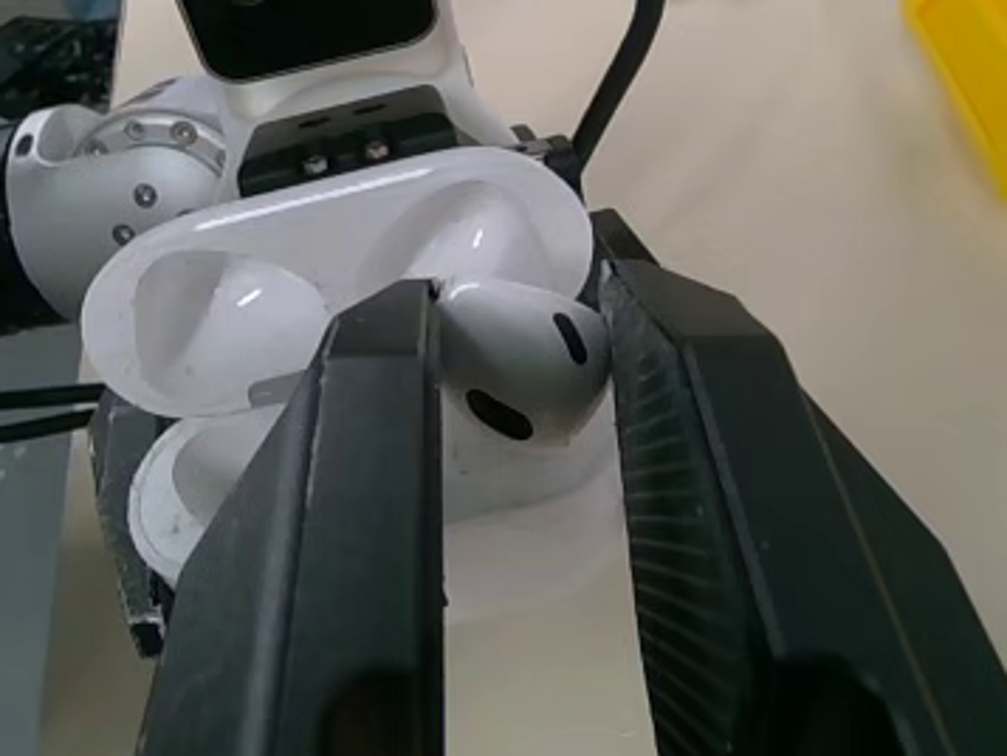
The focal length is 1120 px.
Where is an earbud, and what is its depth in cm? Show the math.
Pixel: (526, 356)
Opposite edges: (523, 286), (523, 444)
Apparent size = 444 - 286 = 158 px
Physical size ≈ 1.5 cm
Depth = focal length * physical size / apparent size = 1120 * 1.5 / 158 = 10.6 cm
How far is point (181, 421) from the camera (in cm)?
11.5
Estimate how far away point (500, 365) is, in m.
0.099
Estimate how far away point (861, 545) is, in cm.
6.4
